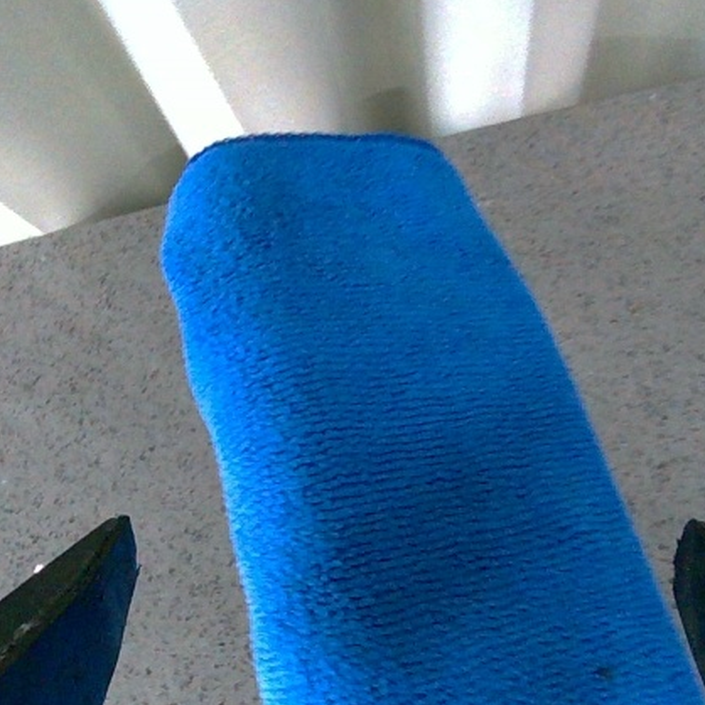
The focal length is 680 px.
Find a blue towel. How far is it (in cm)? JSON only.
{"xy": [462, 631], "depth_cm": 13.2}
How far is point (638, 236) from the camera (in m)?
0.326
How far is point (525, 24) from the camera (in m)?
0.309
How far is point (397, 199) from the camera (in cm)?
19.0
